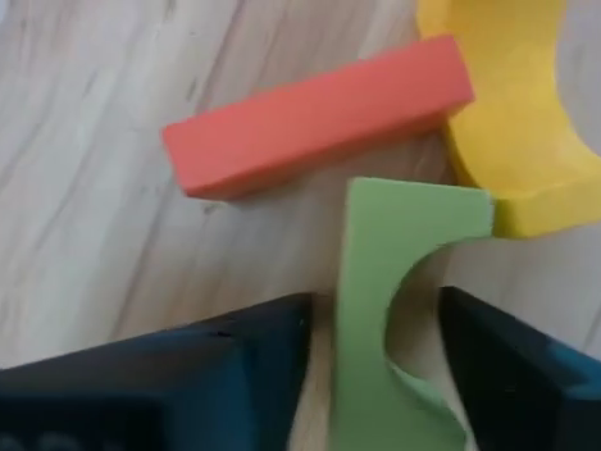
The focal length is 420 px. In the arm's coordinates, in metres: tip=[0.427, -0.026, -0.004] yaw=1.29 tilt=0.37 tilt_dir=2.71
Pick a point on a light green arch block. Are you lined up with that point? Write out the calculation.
Light green arch block: at (362, 308)
Where the gripper would land: (373, 307)
Offset right in the picture ~ -0.006 m
Offset up in the picture ~ 0.004 m
Picture right, in the arm's axes = (cos(yaw), sin(yaw)) = (cos(1.29), sin(1.29)) = (0.277, 0.961)
Picture up, in the arm's axes = (-sin(yaw), cos(yaw)) = (-0.961, 0.277)
Move = offset right * picture right + offset up * picture up = -0.006 * (0.277, 0.961) + 0.004 * (-0.961, 0.277) = (-0.006, -0.005) m
Target = tip + move = (0.427, -0.026) + (-0.006, -0.005) = (0.421, -0.031) m
Length of the move = sqrt((-0.006)**2 + (-0.005)**2) = 0.008 m
Lined up (within 0.02 m)? 0.008 < 0.02, so yes
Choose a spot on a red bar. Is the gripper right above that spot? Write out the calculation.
Red bar: at (319, 115)
Where the gripper would land: (373, 307)
Offset right in the picture ~ -0.015 m
Offset up in the picture ~ 0.040 m
Picture right, in the arm's axes = (cos(yaw), sin(yaw)) = (cos(1.29), sin(1.29)) = (0.277, 0.961)
Picture up, in the arm's axes = (-sin(yaw), cos(yaw)) = (-0.961, 0.277)
Move = offset right * picture right + offset up * picture up = -0.015 * (0.277, 0.961) + 0.040 * (-0.961, 0.277) = (-0.043, -0.003) m
Target = tip + move = (0.427, -0.026) + (-0.043, -0.003) = (0.384, -0.029) m
Length of the move = sqrt((-0.043)**2 + (-0.003)**2) = 0.043 m
Lined up (within 0.02 m)? 0.043 >= 0.02, so no
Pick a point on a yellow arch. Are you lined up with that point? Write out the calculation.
Yellow arch: at (536, 141)
Where the gripper would land: (373, 307)
Offset right in the picture ~ 0.040 m
Offset up in the picture ~ 0.042 m
Picture right, in the arm's axes = (cos(yaw), sin(yaw)) = (cos(1.29), sin(1.29)) = (0.277, 0.961)
Picture up, in the arm's axes = (-sin(yaw), cos(yaw)) = (-0.961, 0.277)
Move = offset right * picture right + offset up * picture up = 0.040 * (0.277, 0.961) + 0.042 * (-0.961, 0.277) = (-0.029, 0.050) m
Target = tip + move = (0.427, -0.026) + (-0.029, 0.050) = (0.398, 0.024) m
Length of the move = sqrt((-0.029)**2 + 0.050**2) = 0.058 m
Lined up (within 0.02 m)? 0.058 >= 0.02, so no
